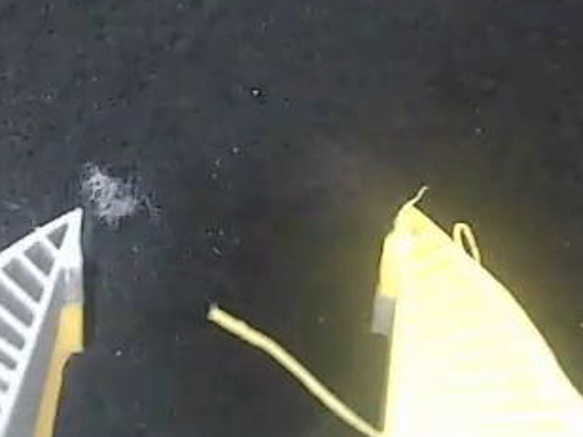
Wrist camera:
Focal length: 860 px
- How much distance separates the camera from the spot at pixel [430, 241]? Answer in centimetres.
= 12.7
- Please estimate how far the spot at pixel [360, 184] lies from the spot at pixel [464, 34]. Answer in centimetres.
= 4.0
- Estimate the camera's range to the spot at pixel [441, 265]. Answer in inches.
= 4.8
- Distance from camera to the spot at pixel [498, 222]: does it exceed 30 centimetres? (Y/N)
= N
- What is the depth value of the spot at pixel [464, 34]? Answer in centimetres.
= 19.1
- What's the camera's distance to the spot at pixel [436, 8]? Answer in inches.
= 7.4
